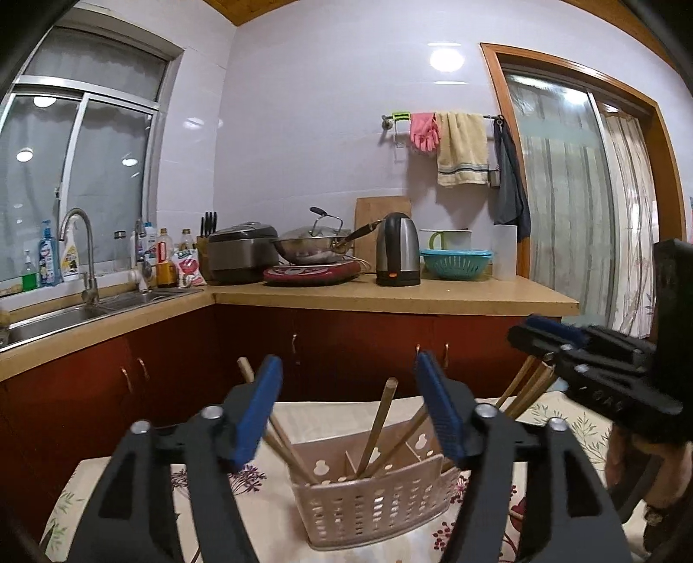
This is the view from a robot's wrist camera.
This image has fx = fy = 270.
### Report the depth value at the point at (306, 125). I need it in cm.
122.1 centimetres

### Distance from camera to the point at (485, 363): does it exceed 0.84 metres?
no

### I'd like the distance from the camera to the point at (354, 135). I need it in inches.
45.7 inches

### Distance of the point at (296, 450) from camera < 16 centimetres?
no

